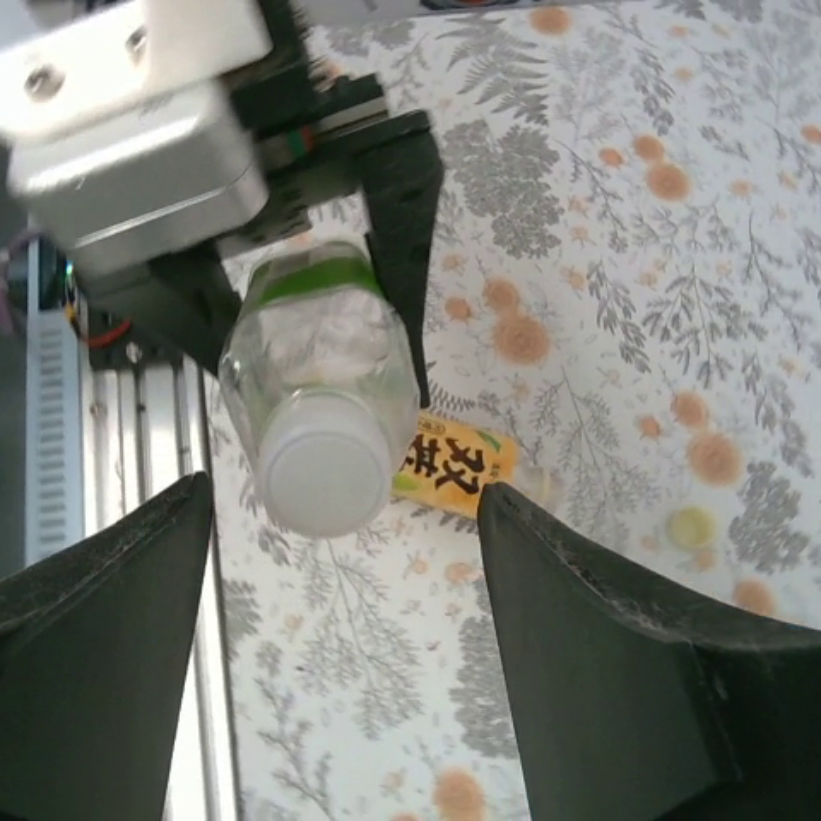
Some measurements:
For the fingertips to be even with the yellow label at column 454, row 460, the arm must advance eighteen centimetres.
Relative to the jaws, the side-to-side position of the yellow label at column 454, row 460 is seven centimetres right.
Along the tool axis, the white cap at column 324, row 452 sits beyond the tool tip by one centimetre.
